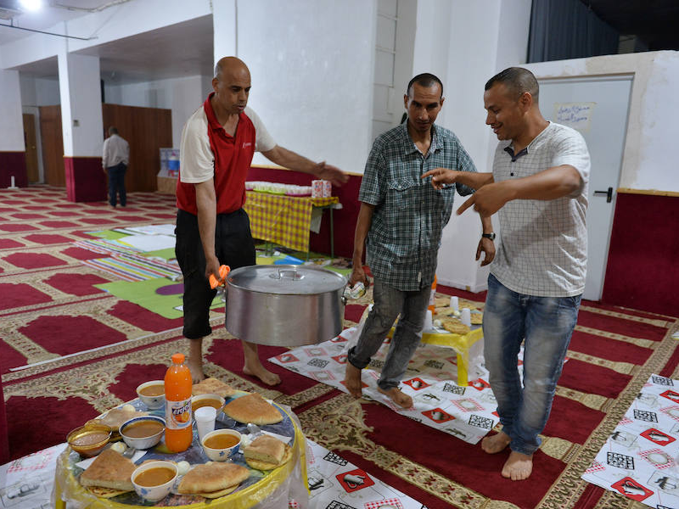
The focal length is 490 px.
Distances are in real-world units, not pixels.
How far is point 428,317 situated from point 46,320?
280cm

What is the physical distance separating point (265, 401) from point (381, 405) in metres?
1.12

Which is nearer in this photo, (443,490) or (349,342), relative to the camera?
(443,490)

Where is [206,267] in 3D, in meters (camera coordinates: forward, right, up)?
(2.33, -0.63, -0.06)

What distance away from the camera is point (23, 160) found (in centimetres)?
1290

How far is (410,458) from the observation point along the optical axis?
6.93 feet

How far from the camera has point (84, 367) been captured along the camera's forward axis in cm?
286

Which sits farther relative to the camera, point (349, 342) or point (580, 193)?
point (349, 342)

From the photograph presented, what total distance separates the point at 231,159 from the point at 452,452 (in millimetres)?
1659

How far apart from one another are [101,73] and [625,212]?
510 inches

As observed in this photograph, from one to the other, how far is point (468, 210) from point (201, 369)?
10.2 feet

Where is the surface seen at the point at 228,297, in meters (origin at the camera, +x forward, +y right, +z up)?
(1.61, -0.36, -0.14)

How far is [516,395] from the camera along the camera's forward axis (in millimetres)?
2072

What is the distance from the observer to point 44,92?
47.0ft

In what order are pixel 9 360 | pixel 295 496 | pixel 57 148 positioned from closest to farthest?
1. pixel 295 496
2. pixel 9 360
3. pixel 57 148

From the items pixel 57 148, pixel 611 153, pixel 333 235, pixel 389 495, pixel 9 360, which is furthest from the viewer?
pixel 57 148

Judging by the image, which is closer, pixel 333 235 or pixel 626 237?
pixel 626 237

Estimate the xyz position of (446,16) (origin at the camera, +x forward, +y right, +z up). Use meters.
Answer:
(4.57, 0.99, 2.20)

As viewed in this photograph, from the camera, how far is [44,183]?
1483 cm

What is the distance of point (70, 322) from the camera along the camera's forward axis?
3.60 metres

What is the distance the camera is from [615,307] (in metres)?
4.51

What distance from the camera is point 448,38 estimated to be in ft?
15.2

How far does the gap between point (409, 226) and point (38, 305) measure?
130 inches
